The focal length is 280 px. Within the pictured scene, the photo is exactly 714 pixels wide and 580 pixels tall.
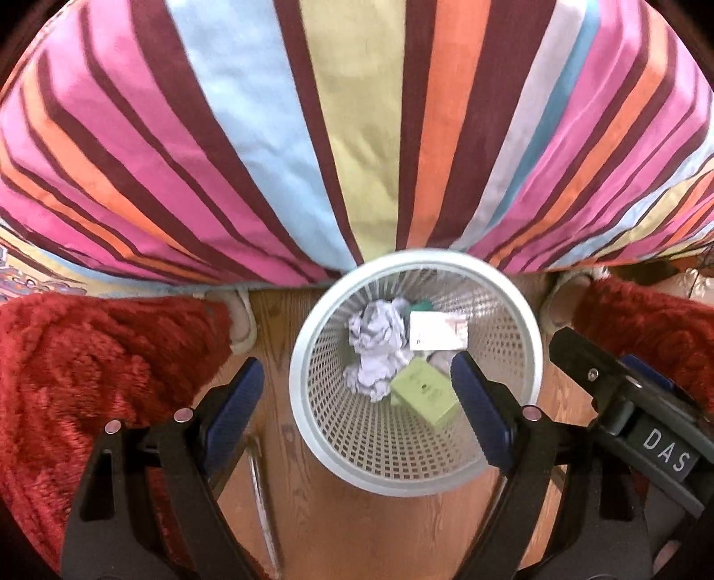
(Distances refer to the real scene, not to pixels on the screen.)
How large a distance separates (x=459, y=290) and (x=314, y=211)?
0.692 feet

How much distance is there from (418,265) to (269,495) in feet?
1.84

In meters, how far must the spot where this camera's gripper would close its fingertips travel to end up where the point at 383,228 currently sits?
0.09

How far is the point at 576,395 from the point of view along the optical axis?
0.43 meters

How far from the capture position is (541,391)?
1.440ft

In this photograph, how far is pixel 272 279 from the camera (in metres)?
0.26

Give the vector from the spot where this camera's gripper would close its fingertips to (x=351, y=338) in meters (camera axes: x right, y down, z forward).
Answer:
(-0.005, 0.022, 0.190)

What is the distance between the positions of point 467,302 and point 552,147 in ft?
0.78

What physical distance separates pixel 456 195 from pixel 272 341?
426mm

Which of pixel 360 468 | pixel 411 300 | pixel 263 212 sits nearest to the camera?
pixel 263 212

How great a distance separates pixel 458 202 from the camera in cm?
14.4

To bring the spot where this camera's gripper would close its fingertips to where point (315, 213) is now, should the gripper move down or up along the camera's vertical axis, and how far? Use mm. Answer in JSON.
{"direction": "up", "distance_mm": 77}

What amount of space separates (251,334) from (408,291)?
286 mm

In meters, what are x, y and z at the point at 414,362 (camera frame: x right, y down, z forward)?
(0.077, 0.095, 0.350)

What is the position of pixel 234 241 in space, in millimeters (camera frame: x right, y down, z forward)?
(-83, -33, 172)

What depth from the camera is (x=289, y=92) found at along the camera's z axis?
0.241 feet

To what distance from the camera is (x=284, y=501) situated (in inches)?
17.39

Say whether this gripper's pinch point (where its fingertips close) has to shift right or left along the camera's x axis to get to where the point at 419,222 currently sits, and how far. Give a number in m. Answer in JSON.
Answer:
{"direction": "right", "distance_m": 0.040}

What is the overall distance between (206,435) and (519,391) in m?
0.29

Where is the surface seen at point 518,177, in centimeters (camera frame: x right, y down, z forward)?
(8.5, -5.9, 11.7)

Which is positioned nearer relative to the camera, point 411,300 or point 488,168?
point 488,168

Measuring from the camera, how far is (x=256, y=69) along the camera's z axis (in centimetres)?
6.2

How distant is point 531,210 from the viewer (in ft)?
0.48

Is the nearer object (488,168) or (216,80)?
(216,80)

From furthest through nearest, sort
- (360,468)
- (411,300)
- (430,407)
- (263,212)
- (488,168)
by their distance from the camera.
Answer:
(411,300)
(430,407)
(360,468)
(263,212)
(488,168)

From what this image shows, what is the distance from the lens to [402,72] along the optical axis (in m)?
0.07
